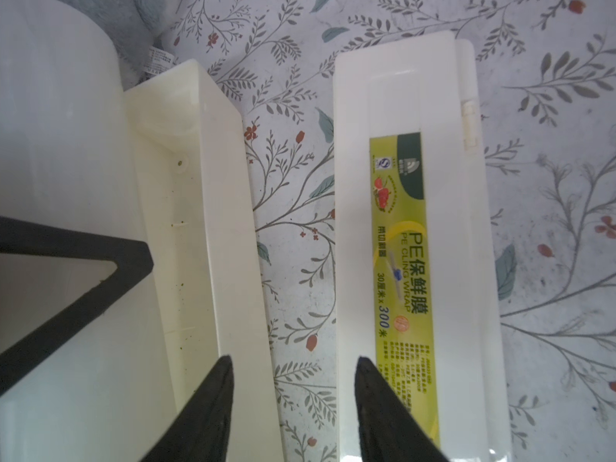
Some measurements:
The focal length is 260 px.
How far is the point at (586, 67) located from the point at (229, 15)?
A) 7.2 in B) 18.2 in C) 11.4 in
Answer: C) 11.4 in
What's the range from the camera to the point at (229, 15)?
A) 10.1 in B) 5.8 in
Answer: A) 10.1 in
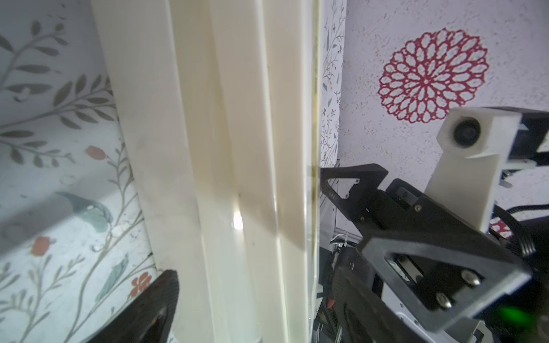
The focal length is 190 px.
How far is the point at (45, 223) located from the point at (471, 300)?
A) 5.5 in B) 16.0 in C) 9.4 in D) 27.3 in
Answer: C) 9.4 in
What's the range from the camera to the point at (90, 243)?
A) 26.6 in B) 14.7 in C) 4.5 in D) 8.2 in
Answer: C) 4.5 in
